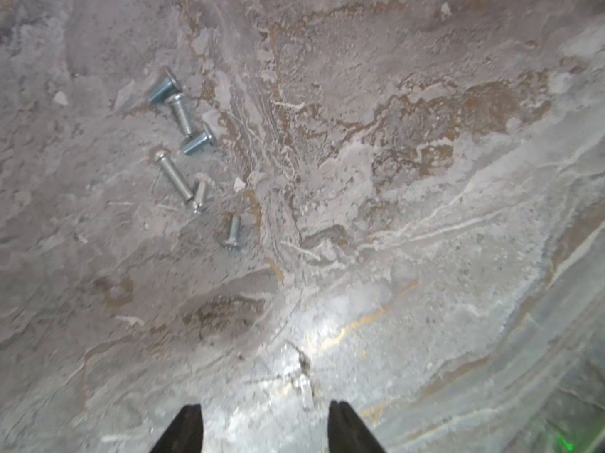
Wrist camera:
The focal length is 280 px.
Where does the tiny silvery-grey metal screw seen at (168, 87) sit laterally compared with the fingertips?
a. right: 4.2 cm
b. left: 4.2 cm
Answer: b
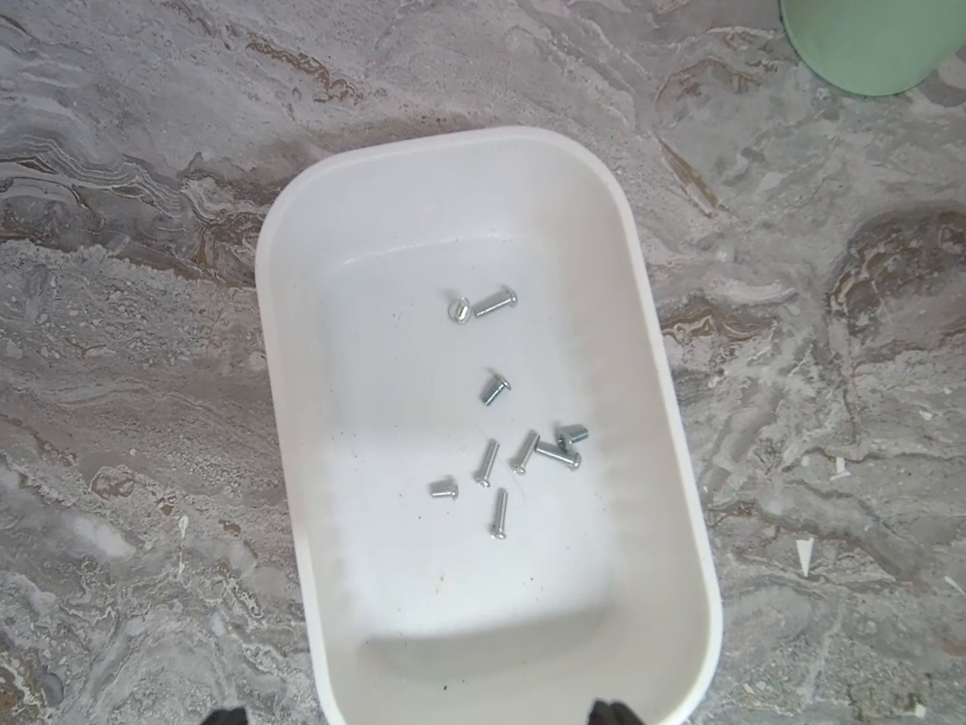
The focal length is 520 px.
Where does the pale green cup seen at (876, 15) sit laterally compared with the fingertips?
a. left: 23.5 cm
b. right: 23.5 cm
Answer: b
